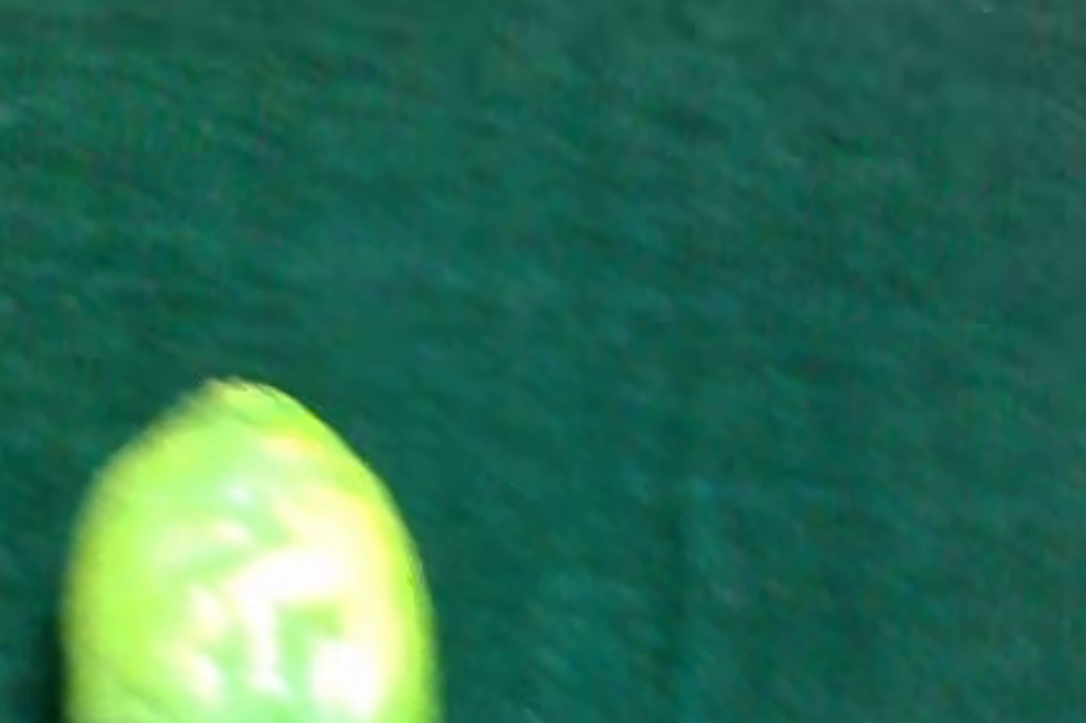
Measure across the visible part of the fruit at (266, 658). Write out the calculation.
Actual size ≈ 5.8 cm
Edges: (63, 666), (436, 653)
Size in pixels = √((436 − 63)² + (666 − 653)²) = 373 px
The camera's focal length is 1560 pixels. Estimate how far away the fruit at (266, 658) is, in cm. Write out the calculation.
Distance = focal length × actual size / size in pixels = 1560 × 5.8 / 373 = 24.3 cm
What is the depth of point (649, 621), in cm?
30.8
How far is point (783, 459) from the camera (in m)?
0.32
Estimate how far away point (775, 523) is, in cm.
31.5
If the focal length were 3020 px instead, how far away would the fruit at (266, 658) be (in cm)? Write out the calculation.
Distance = focal length × actual size / size in pixels = 3020 × 5.8 / 373 = 47.0 cm
